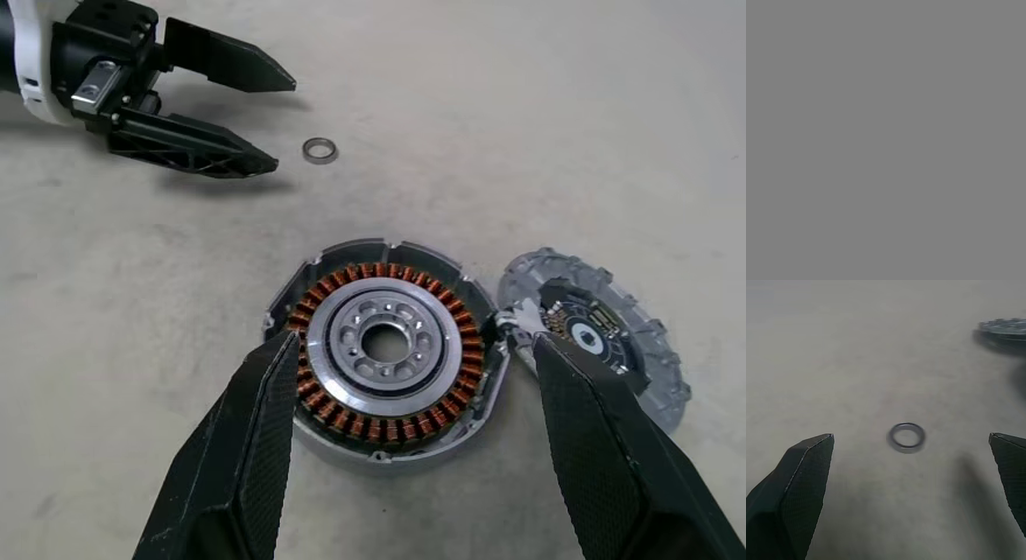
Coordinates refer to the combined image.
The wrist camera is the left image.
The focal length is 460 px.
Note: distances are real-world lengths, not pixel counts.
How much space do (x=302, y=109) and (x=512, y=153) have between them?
0.125 meters

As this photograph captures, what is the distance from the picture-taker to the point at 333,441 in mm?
147

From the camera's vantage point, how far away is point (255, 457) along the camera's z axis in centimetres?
6.8

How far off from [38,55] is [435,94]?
21.1 cm

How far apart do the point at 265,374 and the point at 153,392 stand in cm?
9.5

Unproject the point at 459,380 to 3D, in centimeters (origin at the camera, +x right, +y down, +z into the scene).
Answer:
(3.1, 3.3, 15.4)

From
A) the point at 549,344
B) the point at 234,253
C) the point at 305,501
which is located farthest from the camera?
the point at 234,253

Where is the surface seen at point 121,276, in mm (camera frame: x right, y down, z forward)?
(-98, -2, 184)

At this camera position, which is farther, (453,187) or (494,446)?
(453,187)

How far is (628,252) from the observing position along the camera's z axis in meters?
0.225

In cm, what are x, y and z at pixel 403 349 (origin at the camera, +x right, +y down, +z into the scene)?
(1.3, 2.5, 16.7)

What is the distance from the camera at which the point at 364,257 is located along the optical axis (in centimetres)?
18.1

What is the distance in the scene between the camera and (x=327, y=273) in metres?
0.177

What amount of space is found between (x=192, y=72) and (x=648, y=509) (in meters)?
0.301

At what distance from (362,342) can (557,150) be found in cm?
18.7

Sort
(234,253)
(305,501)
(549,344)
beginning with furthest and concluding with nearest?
(234,253)
(305,501)
(549,344)

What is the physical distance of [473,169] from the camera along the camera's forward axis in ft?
0.829

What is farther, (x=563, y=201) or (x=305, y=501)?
(x=563, y=201)

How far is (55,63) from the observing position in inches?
7.36

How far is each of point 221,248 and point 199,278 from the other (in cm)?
1.7

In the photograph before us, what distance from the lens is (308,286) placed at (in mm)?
174

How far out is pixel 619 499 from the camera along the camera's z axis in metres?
0.067
